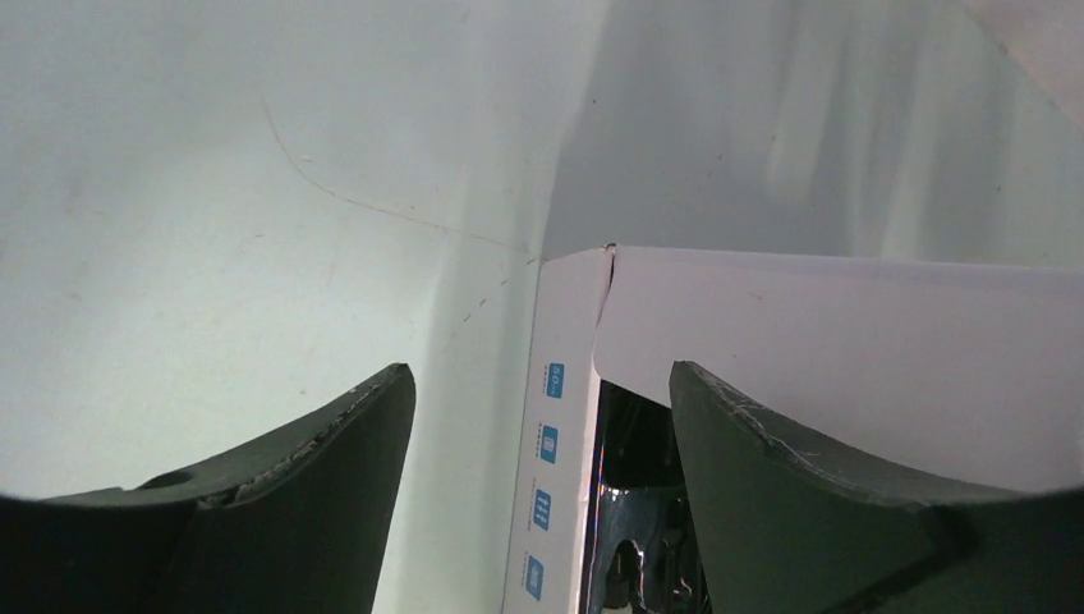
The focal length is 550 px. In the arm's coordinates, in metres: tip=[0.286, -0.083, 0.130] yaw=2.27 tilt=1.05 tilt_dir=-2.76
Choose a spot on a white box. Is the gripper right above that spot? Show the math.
White box: at (915, 357)
Going straight down, the gripper lands at: (416, 371)
Offset right in the picture ≈ 0.061 m
Offset up in the picture ≈ 0.005 m
Picture right, in the arm's axes = (cos(yaw), sin(yaw)) = (cos(2.27), sin(2.27)) = (-0.644, 0.765)
Picture up, in the arm's axes = (-sin(yaw), cos(yaw)) = (-0.765, -0.644)
Move = offset right × picture right + offset up × picture up = 0.061 × (-0.644, 0.765) + 0.005 × (-0.765, -0.644) = (-0.043, 0.043) m
New position = tip + move = (0.286, -0.083) + (-0.043, 0.043) = (0.243, -0.040) m
Length of the move = √((-0.043)² + 0.043²) = 0.061 m
Lined up (within 0.02 m)? 0.061 ≥ 0.02, so no
